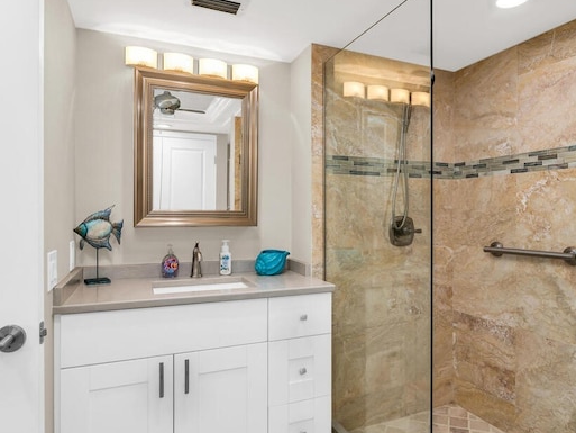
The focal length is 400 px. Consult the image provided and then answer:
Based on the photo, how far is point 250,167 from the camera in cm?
240

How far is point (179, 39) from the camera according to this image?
226 centimetres

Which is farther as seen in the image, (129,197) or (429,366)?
(129,197)

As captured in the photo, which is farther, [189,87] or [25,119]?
[189,87]

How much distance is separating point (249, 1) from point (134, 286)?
1453mm

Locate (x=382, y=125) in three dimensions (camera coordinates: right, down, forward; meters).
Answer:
(0.43, -0.41, 1.80)

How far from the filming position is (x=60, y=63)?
5.49 ft

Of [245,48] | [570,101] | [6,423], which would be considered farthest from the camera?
[245,48]

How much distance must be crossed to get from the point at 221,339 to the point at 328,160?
109 cm

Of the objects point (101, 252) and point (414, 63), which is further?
point (101, 252)

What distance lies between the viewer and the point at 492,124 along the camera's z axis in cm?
246

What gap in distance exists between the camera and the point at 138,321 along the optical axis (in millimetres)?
1660

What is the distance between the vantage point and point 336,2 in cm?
186

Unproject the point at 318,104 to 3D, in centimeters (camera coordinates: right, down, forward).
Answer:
(17, -64, 227)

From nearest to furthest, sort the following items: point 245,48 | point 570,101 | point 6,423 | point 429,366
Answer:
point 6,423 < point 429,366 < point 570,101 < point 245,48

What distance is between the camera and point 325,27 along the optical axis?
2096 millimetres

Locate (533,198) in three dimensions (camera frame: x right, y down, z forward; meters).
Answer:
(1.38, -0.10, 2.18)

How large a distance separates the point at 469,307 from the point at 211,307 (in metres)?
1.77

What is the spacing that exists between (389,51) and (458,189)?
133 centimetres

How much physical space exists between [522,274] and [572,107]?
94cm

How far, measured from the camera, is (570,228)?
198cm

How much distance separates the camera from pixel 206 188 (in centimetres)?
233

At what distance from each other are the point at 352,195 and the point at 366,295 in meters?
0.51
